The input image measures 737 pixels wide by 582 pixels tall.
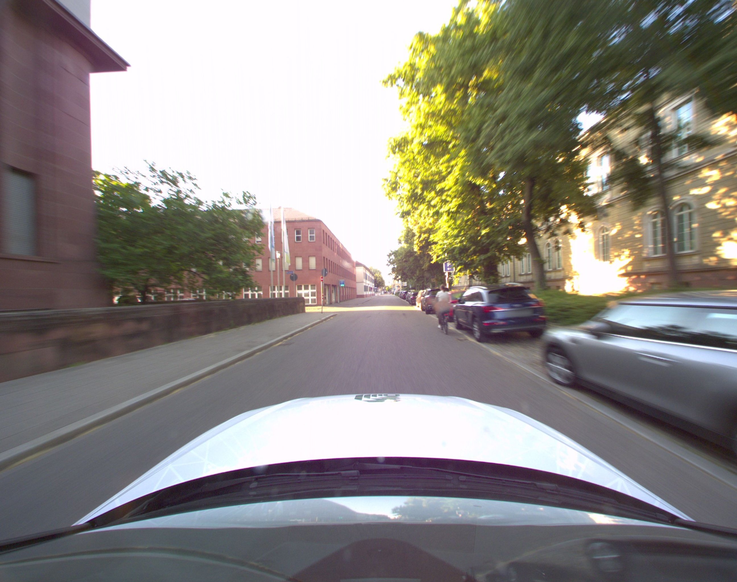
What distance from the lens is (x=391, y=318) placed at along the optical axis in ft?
52.2

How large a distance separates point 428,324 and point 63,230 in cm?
1297

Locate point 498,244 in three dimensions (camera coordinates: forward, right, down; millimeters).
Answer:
(16429, 7440, -2644)

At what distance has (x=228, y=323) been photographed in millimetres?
11046

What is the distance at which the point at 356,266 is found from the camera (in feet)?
217

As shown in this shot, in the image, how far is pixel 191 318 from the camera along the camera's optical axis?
353 inches

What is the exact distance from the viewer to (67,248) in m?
8.16

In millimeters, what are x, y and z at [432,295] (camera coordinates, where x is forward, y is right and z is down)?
(18089, 3863, 367)

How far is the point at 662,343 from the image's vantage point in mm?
2770

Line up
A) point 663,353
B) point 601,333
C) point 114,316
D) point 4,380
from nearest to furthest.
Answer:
1. point 663,353
2. point 601,333
3. point 4,380
4. point 114,316

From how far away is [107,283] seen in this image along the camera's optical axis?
9214mm

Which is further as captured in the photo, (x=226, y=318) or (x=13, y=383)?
(x=226, y=318)

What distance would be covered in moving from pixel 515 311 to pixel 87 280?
12.9 metres

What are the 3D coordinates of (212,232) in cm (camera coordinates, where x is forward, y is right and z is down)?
(1030, -601, -212)

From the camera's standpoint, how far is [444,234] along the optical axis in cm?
1957

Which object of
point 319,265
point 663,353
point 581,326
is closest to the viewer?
point 663,353

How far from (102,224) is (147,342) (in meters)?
5.38

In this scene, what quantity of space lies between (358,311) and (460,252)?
30.0ft

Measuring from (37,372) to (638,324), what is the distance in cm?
948

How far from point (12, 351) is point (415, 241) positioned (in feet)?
90.2

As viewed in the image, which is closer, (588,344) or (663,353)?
(663,353)

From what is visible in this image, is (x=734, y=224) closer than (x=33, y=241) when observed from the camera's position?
No

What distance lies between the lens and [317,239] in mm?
30079
